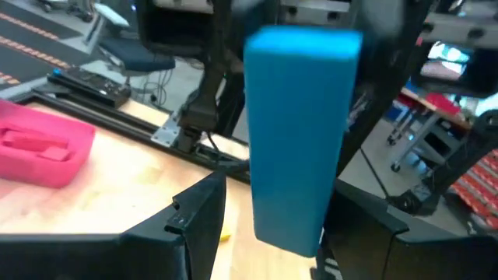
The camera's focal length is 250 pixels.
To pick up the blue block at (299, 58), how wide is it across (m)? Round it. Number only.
0.02
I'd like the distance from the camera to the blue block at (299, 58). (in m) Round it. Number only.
0.05
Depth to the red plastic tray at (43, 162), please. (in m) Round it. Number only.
0.40
